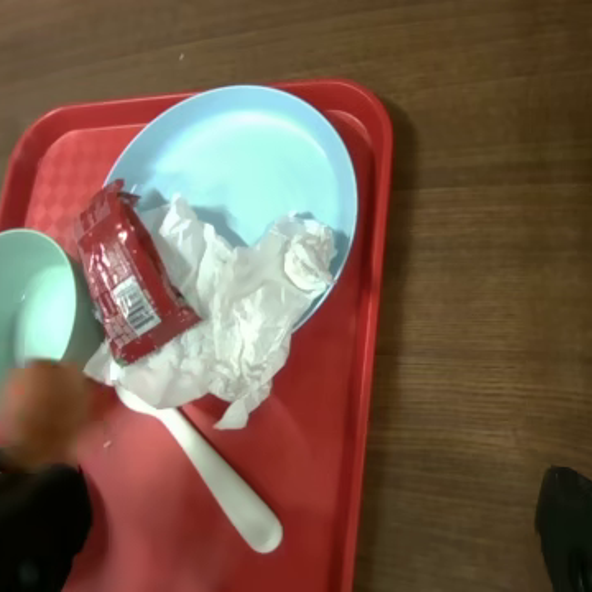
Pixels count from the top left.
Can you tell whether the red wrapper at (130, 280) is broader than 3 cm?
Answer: Yes.
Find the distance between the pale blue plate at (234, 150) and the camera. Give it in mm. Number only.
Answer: 359
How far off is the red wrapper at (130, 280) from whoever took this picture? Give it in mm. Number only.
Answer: 313
